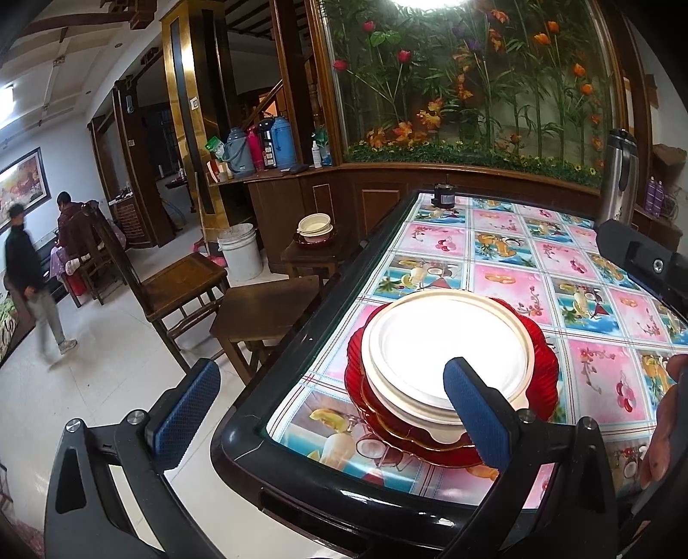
the point at (164, 190) further from lens than the point at (290, 163)
Reply YES or NO.
YES
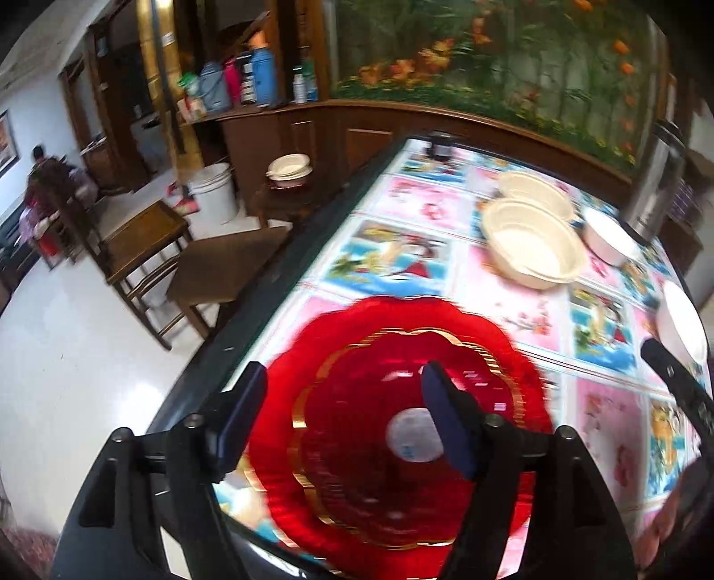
the point at (415, 176) further from lens than the point at (340, 147)
Reply YES or NO.
NO
